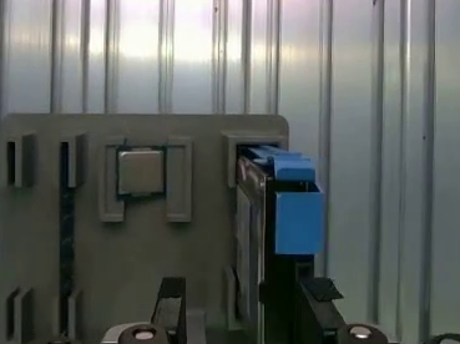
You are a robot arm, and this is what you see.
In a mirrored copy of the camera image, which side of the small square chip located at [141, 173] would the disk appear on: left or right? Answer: left
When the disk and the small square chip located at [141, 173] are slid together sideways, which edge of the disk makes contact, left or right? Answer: left
